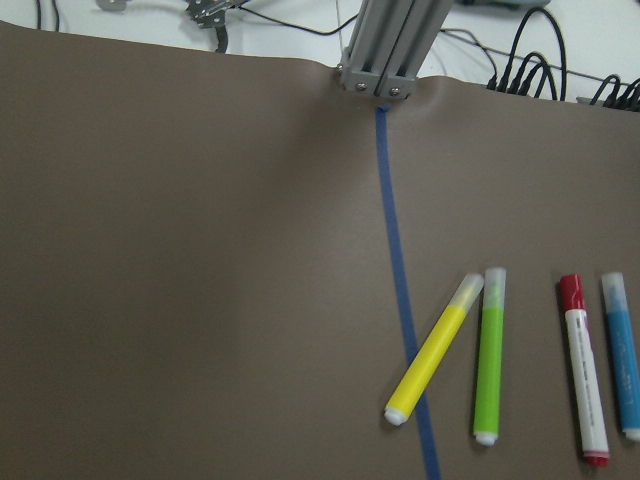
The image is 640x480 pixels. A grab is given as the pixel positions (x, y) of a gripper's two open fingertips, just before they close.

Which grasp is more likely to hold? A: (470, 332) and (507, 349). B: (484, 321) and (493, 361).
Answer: A

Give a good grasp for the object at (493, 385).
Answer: [[465, 343], [510, 357]]

